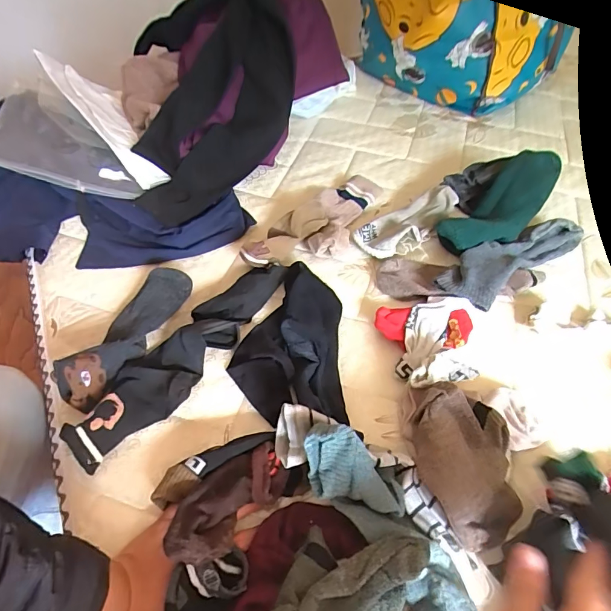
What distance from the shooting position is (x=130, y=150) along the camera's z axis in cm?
67.4

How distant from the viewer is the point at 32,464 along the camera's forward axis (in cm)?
48.2

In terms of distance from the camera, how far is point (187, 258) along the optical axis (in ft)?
2.062

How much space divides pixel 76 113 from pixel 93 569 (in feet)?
2.148

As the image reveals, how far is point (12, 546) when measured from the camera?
0.287 m

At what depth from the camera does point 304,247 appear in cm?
64.0

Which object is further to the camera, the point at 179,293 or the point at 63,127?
the point at 63,127

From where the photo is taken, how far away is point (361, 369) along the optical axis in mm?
527

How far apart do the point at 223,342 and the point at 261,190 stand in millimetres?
325

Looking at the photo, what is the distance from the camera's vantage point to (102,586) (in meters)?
0.347

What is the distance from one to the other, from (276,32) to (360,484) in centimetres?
66.2

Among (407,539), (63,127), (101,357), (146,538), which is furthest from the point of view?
(63,127)

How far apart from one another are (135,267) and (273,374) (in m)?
0.283

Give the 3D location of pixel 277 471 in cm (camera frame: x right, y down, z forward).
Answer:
(-3.0, 17.6, 43.6)

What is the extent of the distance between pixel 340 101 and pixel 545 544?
84.1 centimetres

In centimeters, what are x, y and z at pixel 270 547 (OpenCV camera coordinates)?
(-3.3, 23.0, 39.0)

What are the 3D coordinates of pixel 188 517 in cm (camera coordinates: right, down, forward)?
(-10.7, 19.3, 37.6)

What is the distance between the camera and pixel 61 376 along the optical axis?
468mm

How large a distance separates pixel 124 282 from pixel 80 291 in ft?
0.209

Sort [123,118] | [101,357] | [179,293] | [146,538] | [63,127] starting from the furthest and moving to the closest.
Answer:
[123,118], [63,127], [179,293], [101,357], [146,538]

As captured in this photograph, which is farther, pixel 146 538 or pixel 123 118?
pixel 123 118

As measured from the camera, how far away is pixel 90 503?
17.42 inches

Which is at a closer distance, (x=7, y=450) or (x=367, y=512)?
(x=367, y=512)
